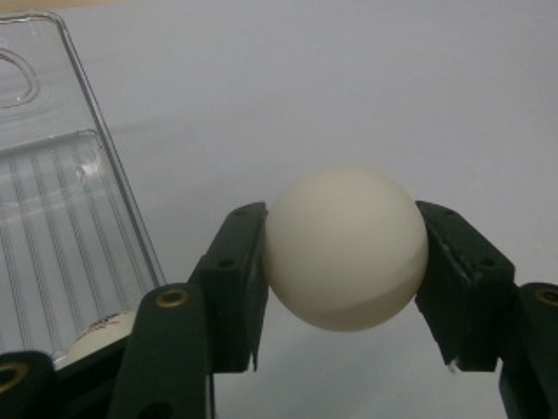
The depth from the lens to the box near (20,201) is 20.5 cm.
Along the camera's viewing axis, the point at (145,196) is 21.5 cm out.
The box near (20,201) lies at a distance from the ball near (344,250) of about 20.0 cm.
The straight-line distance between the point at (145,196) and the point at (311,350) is 12.1 cm.
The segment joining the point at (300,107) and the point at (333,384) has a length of 17.7 cm.
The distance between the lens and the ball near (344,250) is 7.0 cm.
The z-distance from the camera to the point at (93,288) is 18.7 cm.
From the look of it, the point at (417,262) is 7.2 cm from the camera.
